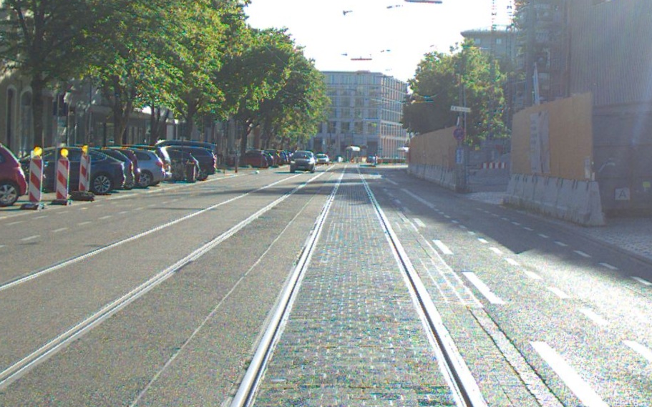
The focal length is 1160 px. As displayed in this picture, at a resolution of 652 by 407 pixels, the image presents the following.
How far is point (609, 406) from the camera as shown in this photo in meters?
7.29

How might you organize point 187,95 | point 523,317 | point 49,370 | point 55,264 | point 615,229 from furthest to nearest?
point 187,95 > point 615,229 > point 55,264 > point 523,317 > point 49,370

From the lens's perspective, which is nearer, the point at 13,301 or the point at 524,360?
the point at 524,360

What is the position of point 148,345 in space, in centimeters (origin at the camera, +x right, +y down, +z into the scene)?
(-136, 104, 904)

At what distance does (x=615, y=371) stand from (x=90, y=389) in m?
3.73

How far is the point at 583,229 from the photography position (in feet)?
81.3

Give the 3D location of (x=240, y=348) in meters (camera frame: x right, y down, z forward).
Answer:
(-0.66, 1.08, 9.11)

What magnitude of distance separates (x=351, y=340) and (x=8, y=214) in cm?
1833

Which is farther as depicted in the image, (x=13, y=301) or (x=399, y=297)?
(x=399, y=297)

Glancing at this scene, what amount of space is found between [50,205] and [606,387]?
24.1 meters

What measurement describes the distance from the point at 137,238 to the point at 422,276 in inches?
259

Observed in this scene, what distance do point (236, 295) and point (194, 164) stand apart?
4507 centimetres

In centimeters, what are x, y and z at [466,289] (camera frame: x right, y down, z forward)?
(163, 94, 1326)

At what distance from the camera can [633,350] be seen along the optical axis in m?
9.45

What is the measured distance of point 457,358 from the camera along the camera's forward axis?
8.94m

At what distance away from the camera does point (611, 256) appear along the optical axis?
61.1 feet

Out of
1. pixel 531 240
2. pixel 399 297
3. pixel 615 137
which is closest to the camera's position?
pixel 399 297

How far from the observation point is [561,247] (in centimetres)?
1986

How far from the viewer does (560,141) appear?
101ft

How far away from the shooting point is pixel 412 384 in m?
7.72

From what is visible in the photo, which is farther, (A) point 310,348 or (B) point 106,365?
(A) point 310,348

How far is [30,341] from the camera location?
9.12 meters

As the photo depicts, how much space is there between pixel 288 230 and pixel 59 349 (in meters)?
13.6
